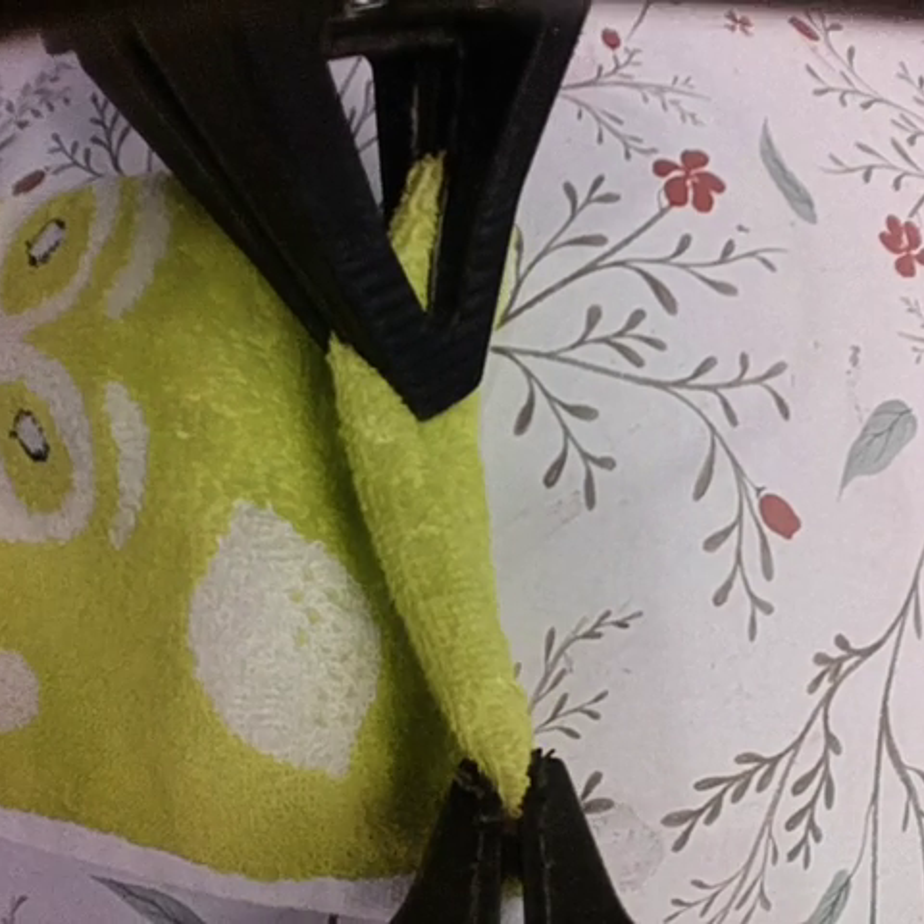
Prompt: left or right of the gripper, the towel at 205,659?
Response: left

Prompt: Looking through the gripper camera, what's the vertical distance between the gripper's aim line and the towel at 205,659? Roughly is fine.
Response: up by 2 centimeters

Prompt: What's the z-distance of the towel at 205,659 from the camera? Roughly is fine.
Response: 9 centimeters

